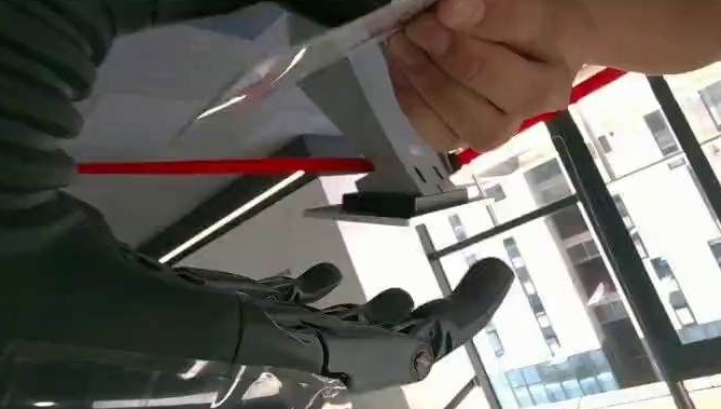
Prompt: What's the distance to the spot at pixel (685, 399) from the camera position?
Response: 123.6 in

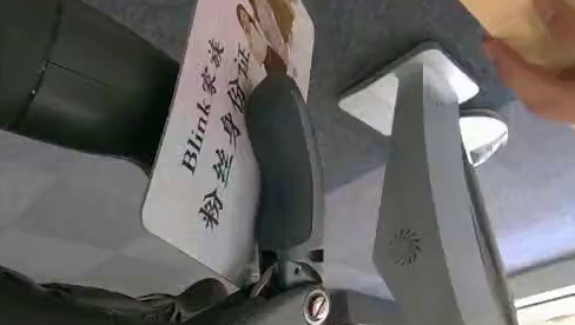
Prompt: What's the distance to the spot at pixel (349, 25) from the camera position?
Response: 51.3 in

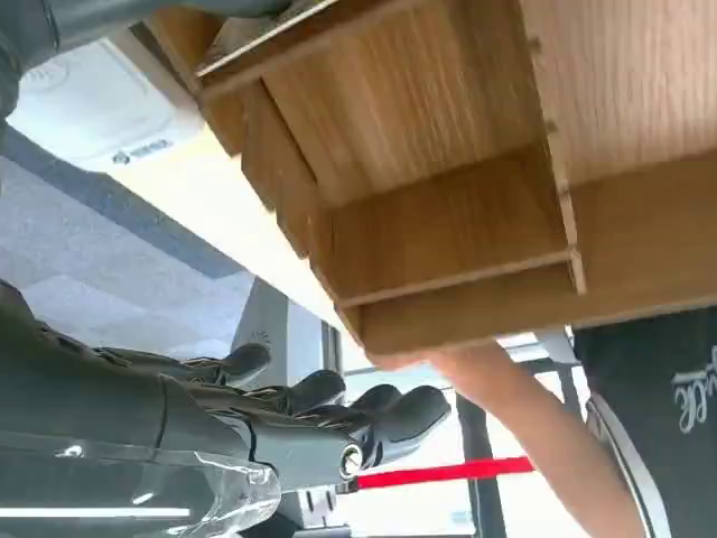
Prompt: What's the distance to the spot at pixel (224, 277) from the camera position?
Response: 85.2 in

